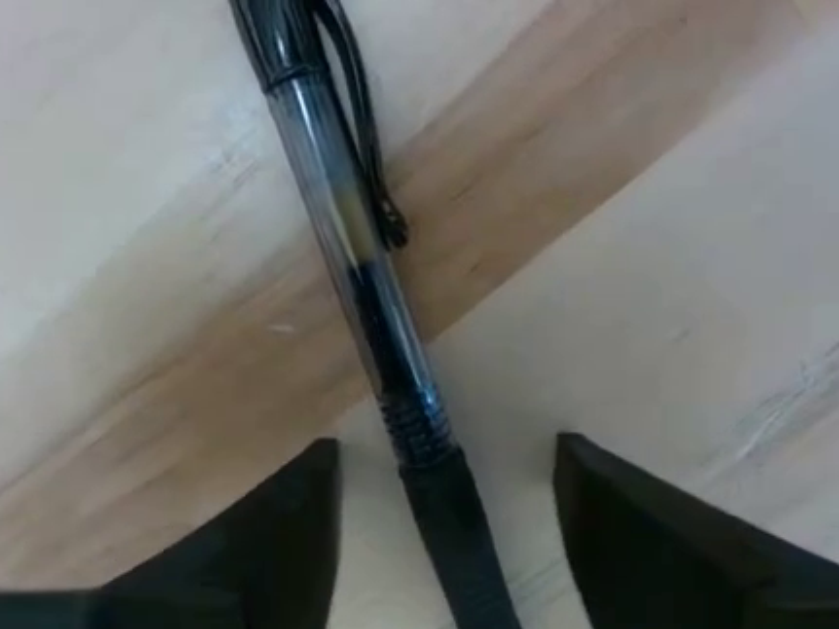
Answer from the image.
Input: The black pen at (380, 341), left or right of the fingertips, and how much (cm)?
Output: left 1.1 cm
